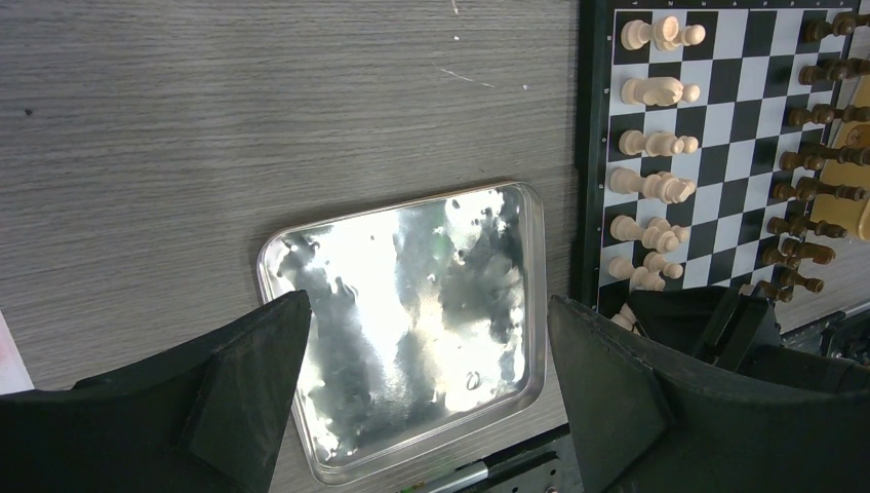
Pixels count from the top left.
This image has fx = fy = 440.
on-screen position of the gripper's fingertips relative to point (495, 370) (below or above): Above.
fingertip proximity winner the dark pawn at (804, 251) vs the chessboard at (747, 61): The chessboard.
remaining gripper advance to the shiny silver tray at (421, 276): 9 cm.
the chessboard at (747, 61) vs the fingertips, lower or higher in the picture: Higher.
